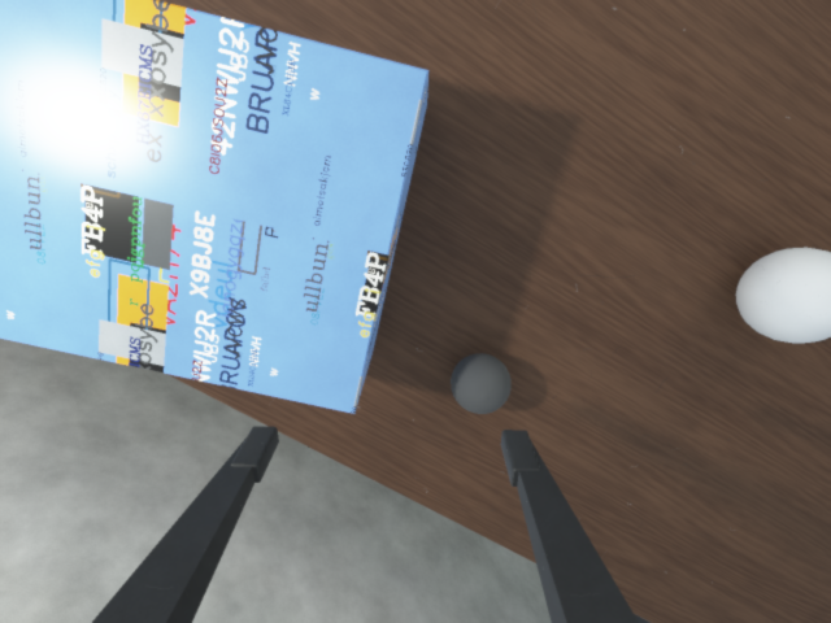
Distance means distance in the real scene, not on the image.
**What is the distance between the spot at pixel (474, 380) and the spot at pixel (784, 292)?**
~0.179 meters

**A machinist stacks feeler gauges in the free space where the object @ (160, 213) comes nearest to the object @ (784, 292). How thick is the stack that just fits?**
~0.211 meters

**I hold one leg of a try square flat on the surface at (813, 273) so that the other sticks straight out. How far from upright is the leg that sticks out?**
~48°

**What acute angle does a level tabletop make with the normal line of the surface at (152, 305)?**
~90°

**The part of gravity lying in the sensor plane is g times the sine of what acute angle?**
~17°

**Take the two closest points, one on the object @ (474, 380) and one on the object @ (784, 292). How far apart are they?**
~0.146 meters

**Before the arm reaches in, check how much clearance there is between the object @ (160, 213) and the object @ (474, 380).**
~0.055 meters

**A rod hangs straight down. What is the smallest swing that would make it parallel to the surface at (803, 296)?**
~53°

